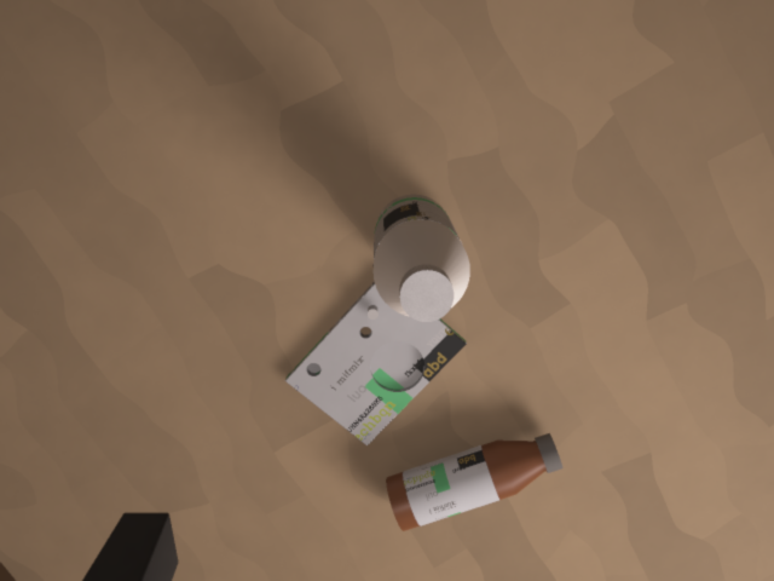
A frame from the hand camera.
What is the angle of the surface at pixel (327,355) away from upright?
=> 90 deg
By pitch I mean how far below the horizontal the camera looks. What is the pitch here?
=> 73 deg
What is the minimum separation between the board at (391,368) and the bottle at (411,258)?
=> 0.007 m
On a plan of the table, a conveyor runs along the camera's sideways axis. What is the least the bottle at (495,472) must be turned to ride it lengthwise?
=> 20 deg
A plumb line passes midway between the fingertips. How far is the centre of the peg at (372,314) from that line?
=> 0.119 m
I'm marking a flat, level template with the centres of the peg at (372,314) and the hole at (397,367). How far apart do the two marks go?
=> 0.052 m
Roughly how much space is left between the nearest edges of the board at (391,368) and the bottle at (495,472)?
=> 0.031 m
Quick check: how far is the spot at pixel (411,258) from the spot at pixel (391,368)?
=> 0.189 m
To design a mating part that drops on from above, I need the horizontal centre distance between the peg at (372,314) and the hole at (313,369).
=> 0.070 m
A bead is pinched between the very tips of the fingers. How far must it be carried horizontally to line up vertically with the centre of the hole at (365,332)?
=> 0.138 m
